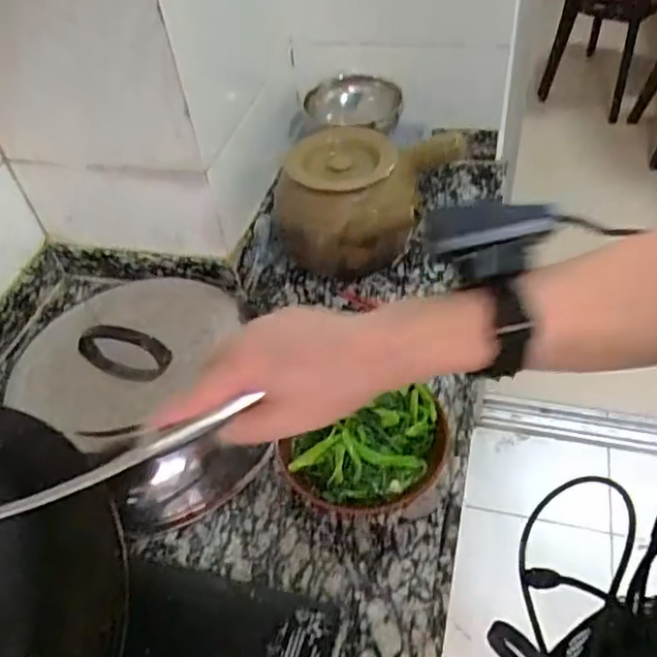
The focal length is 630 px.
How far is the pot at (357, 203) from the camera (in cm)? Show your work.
Edge pixels: (286, 155), (465, 155)
Actual span: about 22.6 cm
Span in pixels = 465 - 286 = 179 px
Distance from the camera = focal length * actual span / span in pixels = 630 * 22.6 / 179 = 79.5 cm
